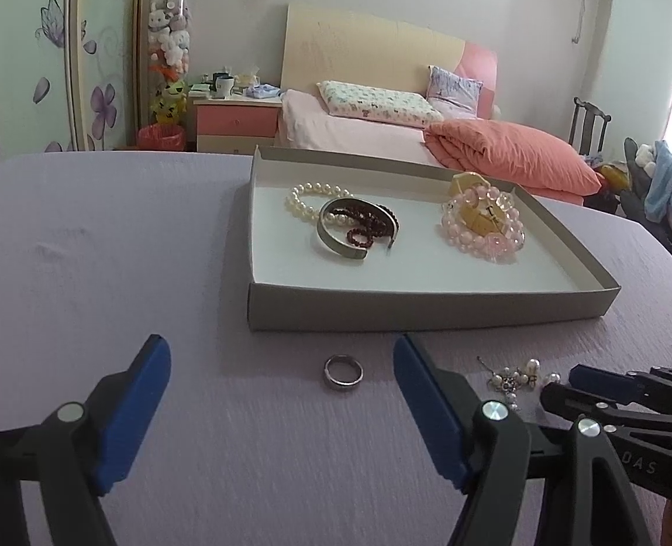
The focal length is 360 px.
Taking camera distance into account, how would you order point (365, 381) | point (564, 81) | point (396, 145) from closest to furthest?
point (365, 381) → point (396, 145) → point (564, 81)

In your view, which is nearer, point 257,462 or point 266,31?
point 257,462

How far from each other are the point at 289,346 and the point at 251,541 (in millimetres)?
109

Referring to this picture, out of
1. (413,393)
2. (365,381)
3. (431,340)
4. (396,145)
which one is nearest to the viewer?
(413,393)

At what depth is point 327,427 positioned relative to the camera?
0.534 ft

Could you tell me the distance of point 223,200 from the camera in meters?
0.31

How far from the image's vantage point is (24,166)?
295 mm

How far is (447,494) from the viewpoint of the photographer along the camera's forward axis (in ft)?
0.47

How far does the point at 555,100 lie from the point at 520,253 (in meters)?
3.03

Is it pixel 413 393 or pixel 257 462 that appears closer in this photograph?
pixel 413 393

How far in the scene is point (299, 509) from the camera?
0.13 m

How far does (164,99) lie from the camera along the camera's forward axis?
5.435 feet

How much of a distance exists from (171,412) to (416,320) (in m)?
0.15

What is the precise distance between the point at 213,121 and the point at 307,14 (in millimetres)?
849

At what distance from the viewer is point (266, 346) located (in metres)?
0.19

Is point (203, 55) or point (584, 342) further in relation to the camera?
point (203, 55)

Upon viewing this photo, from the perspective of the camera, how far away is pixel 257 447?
0.15m

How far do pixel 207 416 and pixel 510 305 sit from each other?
19.7cm

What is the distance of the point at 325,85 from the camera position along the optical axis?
1.83 meters

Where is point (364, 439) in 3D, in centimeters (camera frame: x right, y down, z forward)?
(1.6, 8.1, 16.1)

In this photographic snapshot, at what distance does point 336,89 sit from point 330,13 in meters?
0.52

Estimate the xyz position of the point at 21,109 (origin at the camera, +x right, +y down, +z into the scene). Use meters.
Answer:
(-0.928, -0.485, 0.680)

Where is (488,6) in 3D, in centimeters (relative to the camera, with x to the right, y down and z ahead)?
(115.5, -179.8, 183.7)
